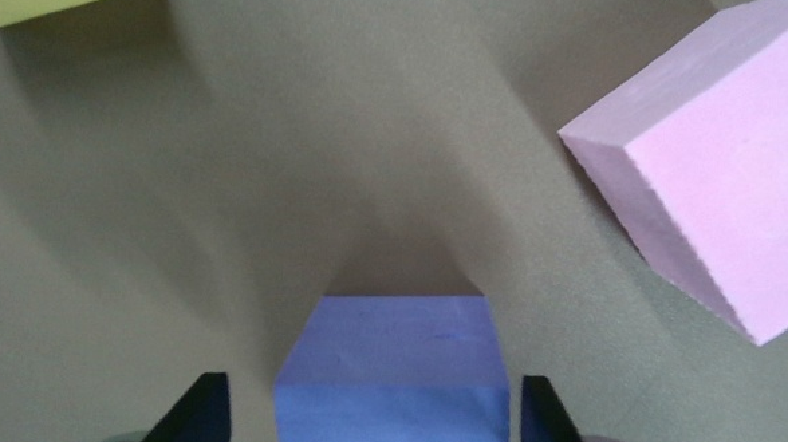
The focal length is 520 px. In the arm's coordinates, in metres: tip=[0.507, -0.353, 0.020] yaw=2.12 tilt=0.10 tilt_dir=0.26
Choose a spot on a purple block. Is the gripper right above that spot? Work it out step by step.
Purple block: pixel (390, 352)
Going straight down, the gripper lands at: (375, 406)
Offset right in the picture ≈ 0.006 m
Offset up in the picture ≈ 0.025 m
Picture right, in the arm's axes = (cos(yaw), sin(yaw)) = (cos(2.12), sin(2.12)) = (-0.522, 0.853)
Picture up, in the arm's axes = (-sin(yaw), cos(yaw)) = (-0.853, -0.522)
Move = offset right * picture right + offset up * picture up = 0.006 * (-0.522, 0.853) + 0.025 * (-0.853, -0.522) = (-0.024, -0.008) m
Goal = tip + move = (0.507, -0.353) + (-0.024, -0.008) = (0.483, -0.361) m
Length of the move = sqrt((-0.024)^2 + (-0.008)^2) = 0.025 m
Lined up (within 0.02 m)? 0.025 >= 0.02, so no
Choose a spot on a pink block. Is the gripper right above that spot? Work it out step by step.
Pink block: pixel (725, 192)
Going straight down, the gripper lands at: (375, 406)
Offset right in the picture ≈ 0.083 m
Offset up in the picture ≈ 0.072 m
Picture right, in the arm's axes = (cos(yaw), sin(yaw)) = (cos(2.12), sin(2.12)) = (-0.522, 0.853)
Picture up, in the arm's axes = (-sin(yaw), cos(yaw)) = (-0.853, -0.522)
Move = offset right * picture right + offset up * picture up = 0.083 * (-0.522, 0.853) + 0.072 * (-0.853, -0.522) = (-0.105, 0.033) m
Goal = tip + move = (0.507, -0.353) + (-0.105, 0.033) = (0.402, -0.320) m
Length of the move = sqrt((-0.105)^2 + 0.033^2) = 0.110 m
Lined up (within 0.02 m)? 0.110 >= 0.02, so no
